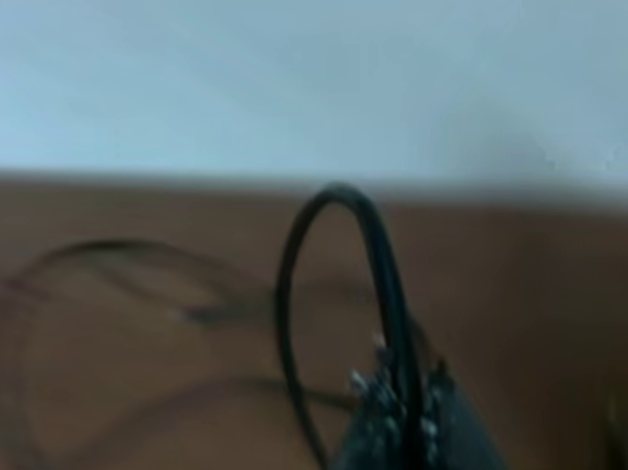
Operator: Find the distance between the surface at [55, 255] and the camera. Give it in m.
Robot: It's roughly 0.528 metres from the lens.
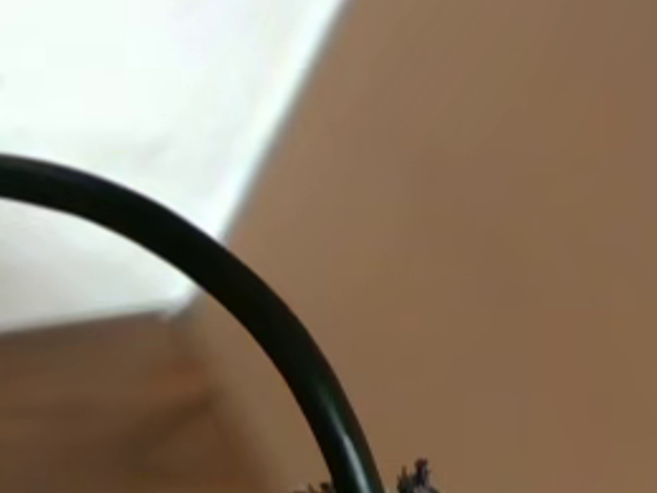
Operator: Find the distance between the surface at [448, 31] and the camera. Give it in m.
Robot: It's roughly 0.355 metres from the lens.
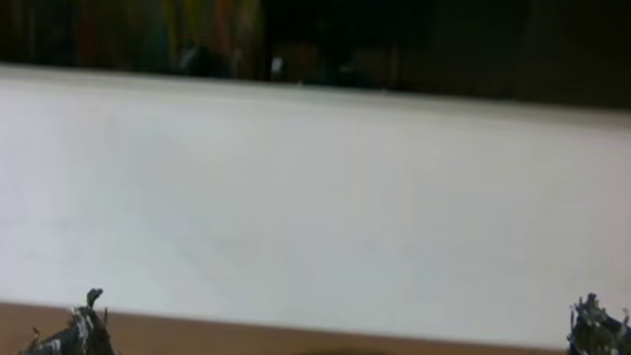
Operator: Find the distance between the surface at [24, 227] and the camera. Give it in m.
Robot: It's roughly 0.722 metres from the lens.
